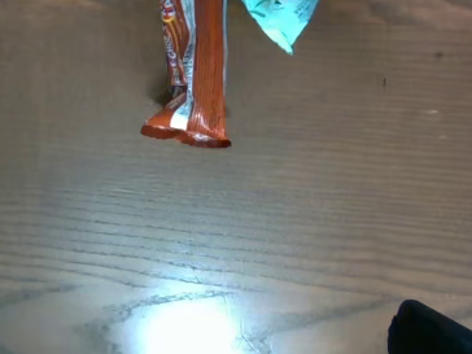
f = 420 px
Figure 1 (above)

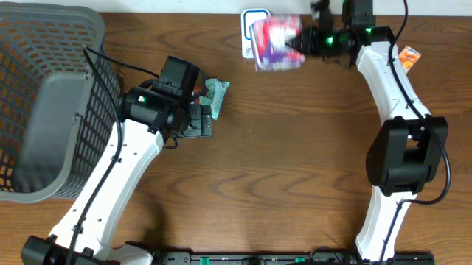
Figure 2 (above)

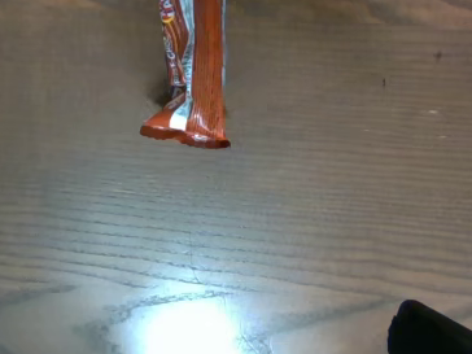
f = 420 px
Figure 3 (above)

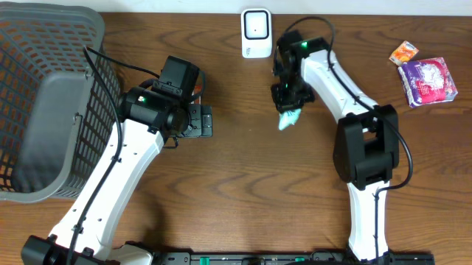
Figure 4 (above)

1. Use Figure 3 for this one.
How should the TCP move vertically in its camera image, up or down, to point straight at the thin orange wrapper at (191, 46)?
up
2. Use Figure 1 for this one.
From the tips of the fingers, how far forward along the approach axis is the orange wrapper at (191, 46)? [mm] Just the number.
163
